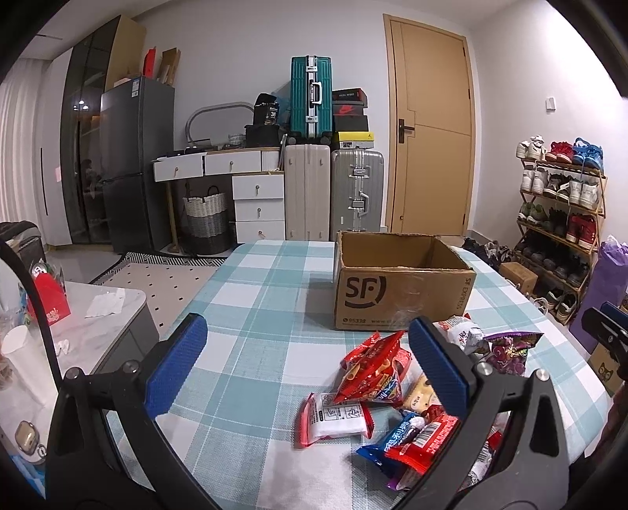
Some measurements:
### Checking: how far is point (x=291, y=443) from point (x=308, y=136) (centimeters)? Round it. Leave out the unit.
187

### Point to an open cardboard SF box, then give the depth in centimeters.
(x=400, y=290), 34 centimeters

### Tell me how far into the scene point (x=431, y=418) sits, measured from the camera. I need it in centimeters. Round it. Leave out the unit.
18

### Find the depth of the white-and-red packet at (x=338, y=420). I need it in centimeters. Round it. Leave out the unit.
20

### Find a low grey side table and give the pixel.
(x=121, y=330)

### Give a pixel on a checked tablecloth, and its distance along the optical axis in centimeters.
(x=255, y=314), 43 centimeters

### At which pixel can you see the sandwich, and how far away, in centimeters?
sandwich not visible

